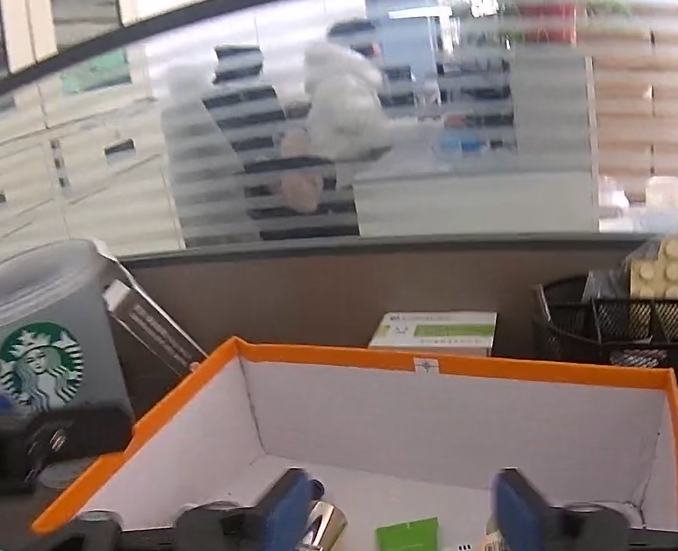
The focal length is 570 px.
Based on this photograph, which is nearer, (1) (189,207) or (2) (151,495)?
(2) (151,495)

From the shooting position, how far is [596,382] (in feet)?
0.945

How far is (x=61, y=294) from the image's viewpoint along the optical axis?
1.252 feet

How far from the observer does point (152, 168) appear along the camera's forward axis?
1.663 feet

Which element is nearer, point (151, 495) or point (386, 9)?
point (151, 495)

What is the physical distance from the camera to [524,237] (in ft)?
1.370

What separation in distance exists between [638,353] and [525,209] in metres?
0.150

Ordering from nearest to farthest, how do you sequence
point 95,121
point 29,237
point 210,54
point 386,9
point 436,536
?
point 436,536 < point 386,9 < point 210,54 < point 95,121 < point 29,237

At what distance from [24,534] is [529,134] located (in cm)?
49.9

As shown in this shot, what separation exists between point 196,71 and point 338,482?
13.71 inches

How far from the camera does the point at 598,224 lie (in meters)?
0.401

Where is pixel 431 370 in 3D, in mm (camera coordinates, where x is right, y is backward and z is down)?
(54, -332, 56)

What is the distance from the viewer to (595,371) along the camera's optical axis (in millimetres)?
286

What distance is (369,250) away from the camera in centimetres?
46.2

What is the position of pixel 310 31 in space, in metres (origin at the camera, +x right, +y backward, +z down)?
(-0.025, -0.416, -0.188)

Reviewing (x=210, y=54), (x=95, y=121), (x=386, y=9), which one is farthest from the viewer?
(x=95, y=121)

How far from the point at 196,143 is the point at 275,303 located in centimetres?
15.9

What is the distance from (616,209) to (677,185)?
52mm

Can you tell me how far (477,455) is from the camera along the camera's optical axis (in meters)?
0.343

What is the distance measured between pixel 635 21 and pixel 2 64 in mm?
1129

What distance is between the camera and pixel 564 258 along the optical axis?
41.0 cm

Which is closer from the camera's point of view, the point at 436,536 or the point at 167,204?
the point at 436,536

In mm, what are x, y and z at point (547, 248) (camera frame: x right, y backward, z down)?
(156, -413, -23)
